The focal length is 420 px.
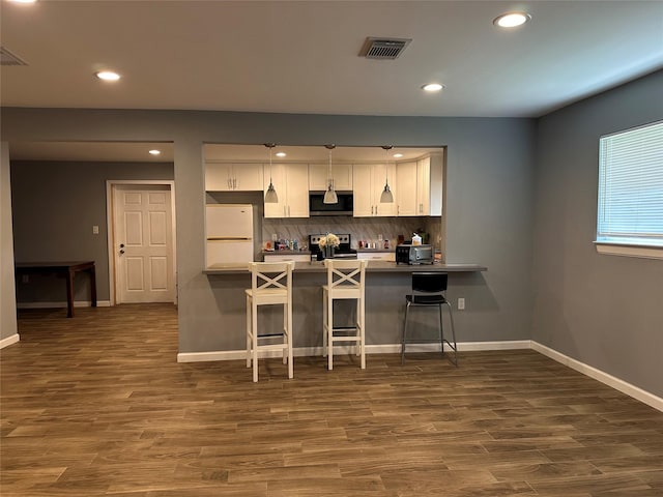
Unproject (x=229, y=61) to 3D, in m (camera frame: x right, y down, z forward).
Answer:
(-0.66, -1.21, 2.72)

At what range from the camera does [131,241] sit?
7.22 m

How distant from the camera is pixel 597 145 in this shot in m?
3.56

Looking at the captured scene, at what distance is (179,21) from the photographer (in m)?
2.17

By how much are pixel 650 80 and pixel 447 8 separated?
1.98 m

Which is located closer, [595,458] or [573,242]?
[595,458]

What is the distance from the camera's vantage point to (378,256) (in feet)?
22.5

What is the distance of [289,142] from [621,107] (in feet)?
9.15

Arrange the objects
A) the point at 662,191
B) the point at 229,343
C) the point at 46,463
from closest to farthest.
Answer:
1. the point at 46,463
2. the point at 662,191
3. the point at 229,343

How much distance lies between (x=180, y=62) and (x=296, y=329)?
8.68ft

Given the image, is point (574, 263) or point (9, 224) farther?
point (9, 224)

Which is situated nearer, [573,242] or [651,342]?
[651,342]

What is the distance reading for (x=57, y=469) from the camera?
2.32m

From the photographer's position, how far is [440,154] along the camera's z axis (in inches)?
240

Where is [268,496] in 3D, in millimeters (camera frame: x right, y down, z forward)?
(-311, 1233, 2090)

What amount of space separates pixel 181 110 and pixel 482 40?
108 inches

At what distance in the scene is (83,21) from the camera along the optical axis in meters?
2.18

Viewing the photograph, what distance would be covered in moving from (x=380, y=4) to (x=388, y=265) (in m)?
2.72

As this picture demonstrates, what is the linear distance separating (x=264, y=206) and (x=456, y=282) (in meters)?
3.58

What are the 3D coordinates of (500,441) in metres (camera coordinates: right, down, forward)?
(1.04, 1.19, 2.59)

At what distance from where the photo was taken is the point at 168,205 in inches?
286

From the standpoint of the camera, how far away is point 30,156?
21.2 feet

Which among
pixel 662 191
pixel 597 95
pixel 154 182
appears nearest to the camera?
pixel 662 191
